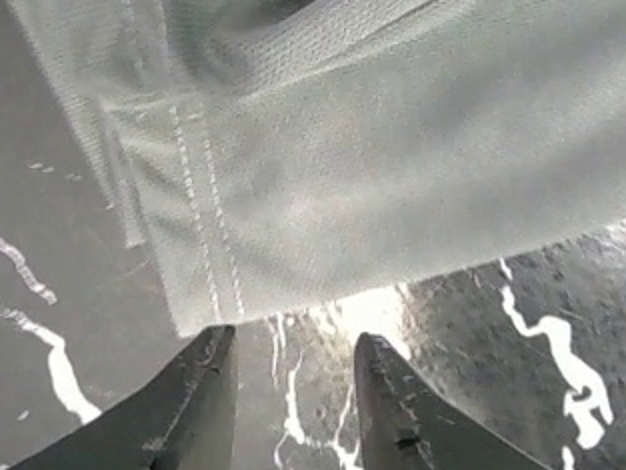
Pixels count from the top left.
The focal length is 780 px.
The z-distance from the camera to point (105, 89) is 19.6 cm.
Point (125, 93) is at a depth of 19.7 cm.
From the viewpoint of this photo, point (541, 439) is 24.7 cm away.
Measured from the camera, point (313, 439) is 24.8 cm away.
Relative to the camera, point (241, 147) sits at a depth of 20.3 cm.
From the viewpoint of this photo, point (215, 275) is 22.1 cm away.
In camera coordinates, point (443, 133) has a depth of 20.1 cm.
